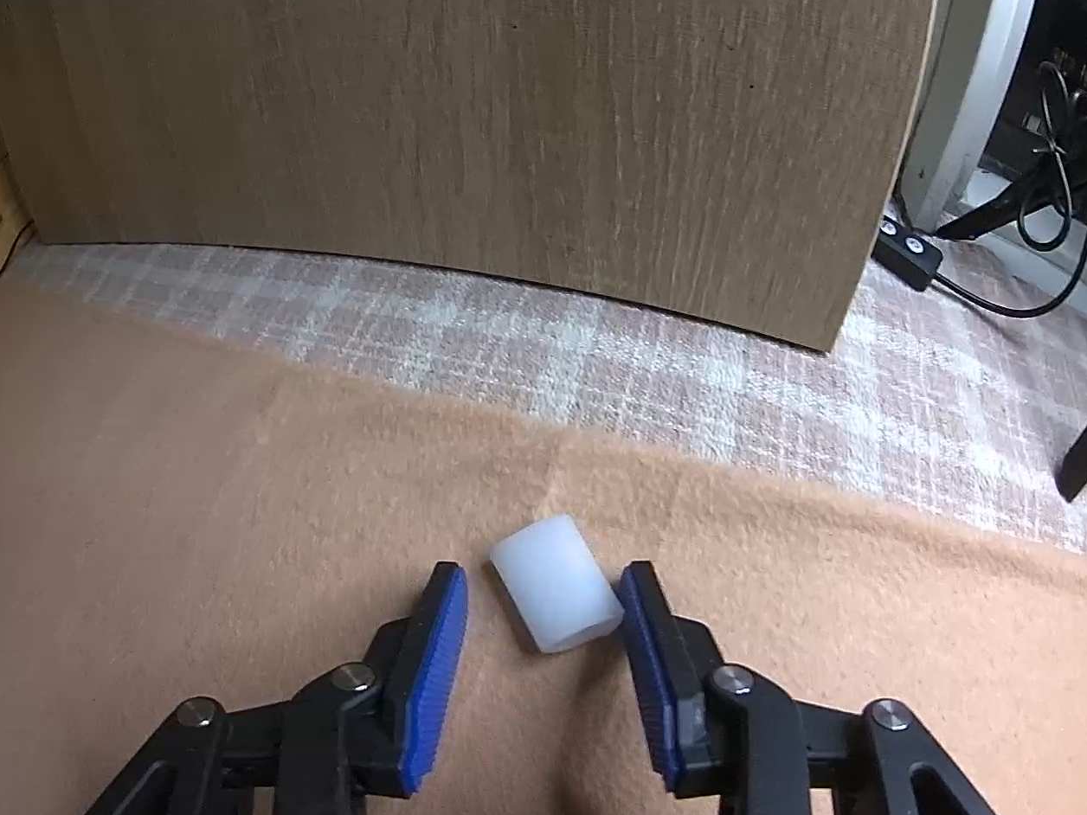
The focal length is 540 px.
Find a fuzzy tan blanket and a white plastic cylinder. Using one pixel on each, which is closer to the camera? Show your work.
Fuzzy tan blanket: pixel (105, 497), depth: about 14.2 cm
White plastic cylinder: pixel (556, 596), depth: about 11.1 cm
Compare the depths: 11.1 < 14.2
Closer: white plastic cylinder
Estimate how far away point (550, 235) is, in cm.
15.5
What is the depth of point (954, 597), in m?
0.106
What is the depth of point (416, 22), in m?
0.112
